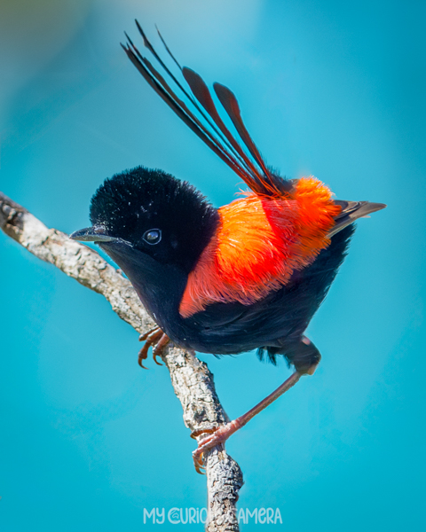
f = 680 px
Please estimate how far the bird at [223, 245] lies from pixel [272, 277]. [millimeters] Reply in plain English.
The distance separating the bird at [223, 245] and pixel [272, 277] is roughly 11 mm.

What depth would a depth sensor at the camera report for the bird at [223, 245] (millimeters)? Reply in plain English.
By my estimate, the bird at [223, 245] is 130 mm from the camera.

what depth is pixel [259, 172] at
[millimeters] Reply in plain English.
The image puts pixel [259, 172] at a depth of 132 mm.

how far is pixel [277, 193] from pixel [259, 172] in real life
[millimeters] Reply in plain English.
The estimated distance from pixel [277, 193] to pixel [259, 172] is 6 mm.

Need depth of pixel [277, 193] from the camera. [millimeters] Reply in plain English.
Pixel [277, 193] has a depth from the camera of 134 mm.

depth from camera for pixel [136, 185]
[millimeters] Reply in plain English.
Pixel [136, 185] sits 124 mm from the camera.

